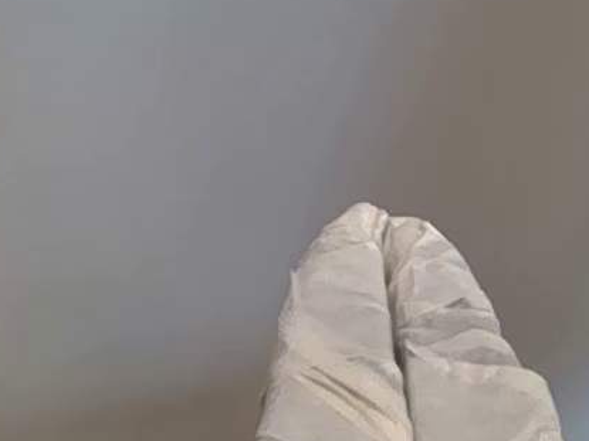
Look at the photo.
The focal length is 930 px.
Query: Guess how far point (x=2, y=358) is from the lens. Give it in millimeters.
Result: Close to 441 millimeters.
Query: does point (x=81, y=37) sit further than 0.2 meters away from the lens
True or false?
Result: True.
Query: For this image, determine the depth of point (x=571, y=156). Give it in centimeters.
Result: The depth is 50.9 centimeters.
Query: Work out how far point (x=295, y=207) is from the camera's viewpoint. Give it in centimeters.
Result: About 44.2 centimeters from the camera.
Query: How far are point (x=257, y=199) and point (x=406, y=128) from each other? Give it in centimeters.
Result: I get 7.8 centimeters.
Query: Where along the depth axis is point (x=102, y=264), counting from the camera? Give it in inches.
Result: 16.7 inches or so.
